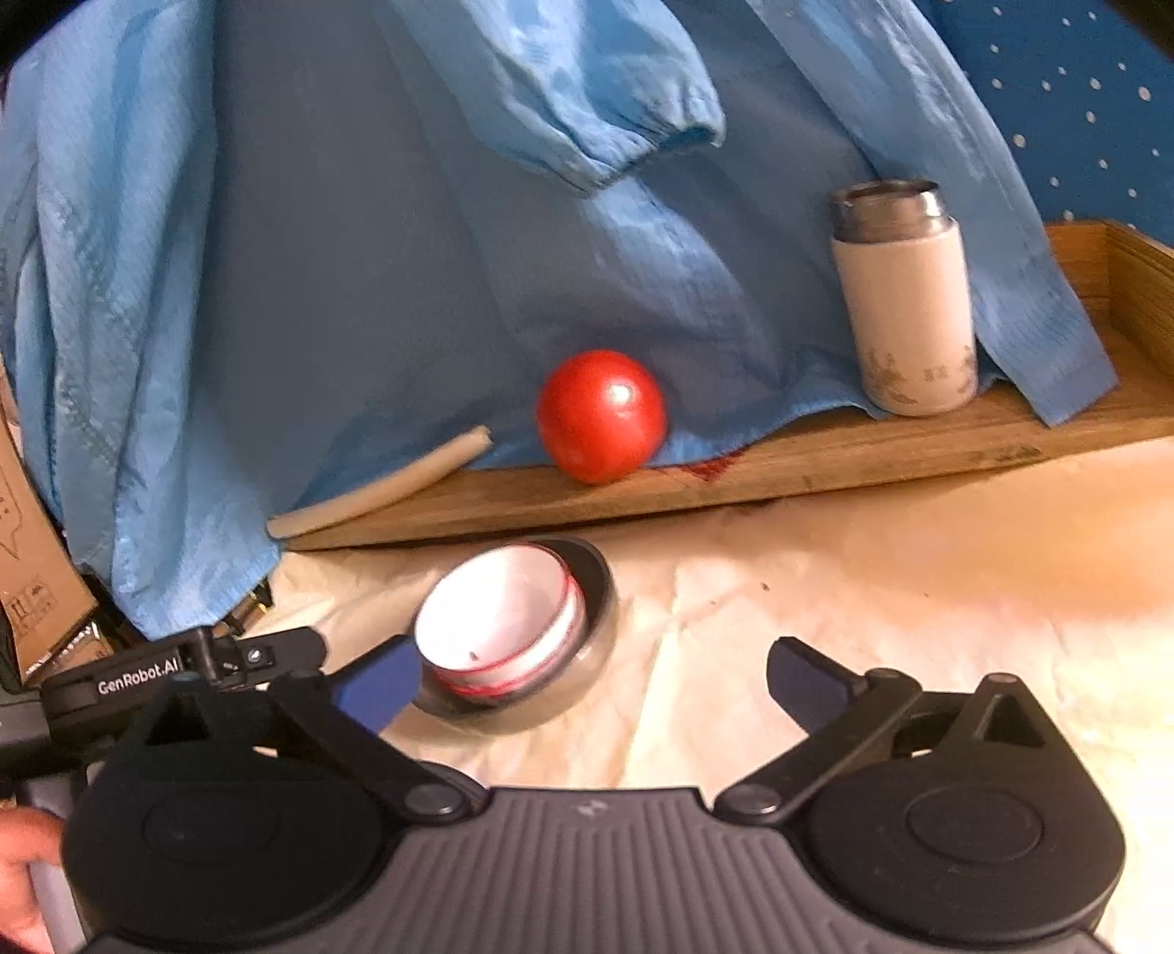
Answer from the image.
Would `dist(the pale rod at (382, 500)) < dist(the white flask at (906, 293))` evaluate to true, with dist measured from the camera?
no

To move the pale rod at (382, 500) onto the spot of the white flask at (906, 293) by the shortest path, which way does it go in the image, left or right?
right

